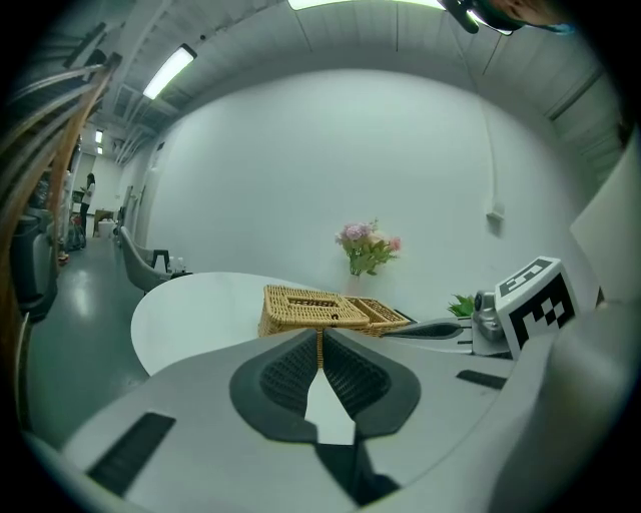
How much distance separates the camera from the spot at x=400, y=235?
around 59.9 centimetres

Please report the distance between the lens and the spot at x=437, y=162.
around 53.6 centimetres

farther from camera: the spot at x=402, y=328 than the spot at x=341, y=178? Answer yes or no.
no

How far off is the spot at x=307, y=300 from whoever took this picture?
around 28.8 centimetres

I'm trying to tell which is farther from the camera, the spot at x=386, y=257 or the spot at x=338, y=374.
the spot at x=386, y=257

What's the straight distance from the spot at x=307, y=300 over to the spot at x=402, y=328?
around 17.4 centimetres

